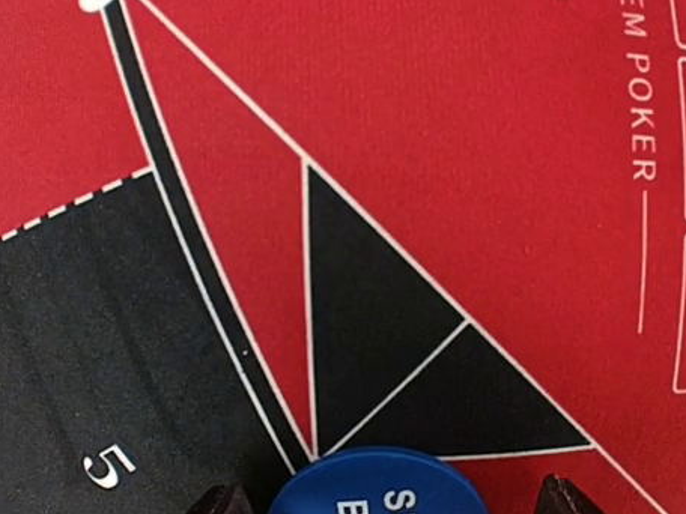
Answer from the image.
How far is pixel (360,44) from me, looking through this camera? Answer: About 9.0 centimetres
How far is pixel (515,450) from me, looking through this camera? Answer: About 9.6 centimetres
How far is pixel (396,148) from me, looking through this camera? Answer: About 9.2 centimetres
